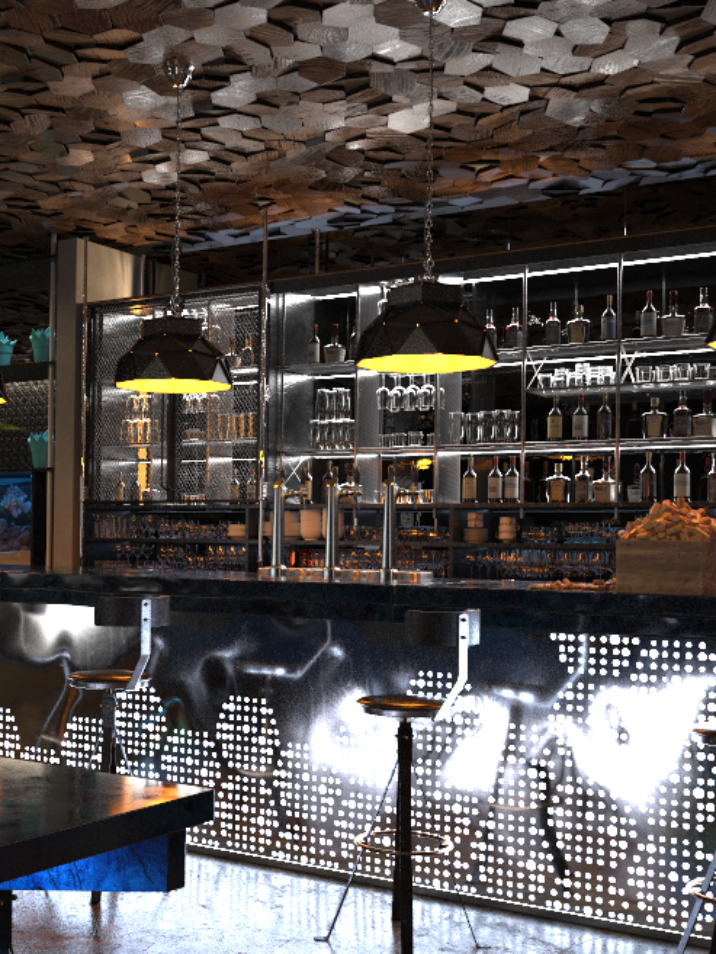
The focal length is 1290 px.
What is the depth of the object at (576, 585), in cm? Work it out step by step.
Edge pixels: (528, 585), (615, 585)
Physical span ≈ 31.4 cm
Span in the image = 615 - 528 = 87 px
Distance = focal length * physical span / span in the image = 1290 * 31.4 / 87 = 465.6 cm
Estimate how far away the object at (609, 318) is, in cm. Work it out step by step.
Edge pixels: (608, 295), (608, 341)
Physical span ≈ 26.9 cm
Span in the image = 341 - 295 = 46 px
Distance = focal length * physical span / span in the image = 1290 * 26.9 / 46 = 754.4 cm
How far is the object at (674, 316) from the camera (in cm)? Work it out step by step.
Edge pixels: (672, 290), (678, 337)
Physical span ≈ 26.9 cm
Span in the image = sqrt((678 - 672)^2 + (337 - 290)^2) = 47 px
Distance = focal length * physical span / span in the image = 1290 * 26.9 / 47 = 738.3 cm
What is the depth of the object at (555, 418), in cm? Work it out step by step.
Edge pixels: (555, 396), (555, 441)
Physical span ≈ 27.2 cm
Span in the image = 441 - 396 = 45 px
Distance = focal length * physical span / span in the image = 1290 * 27.2 / 45 = 779.7 cm
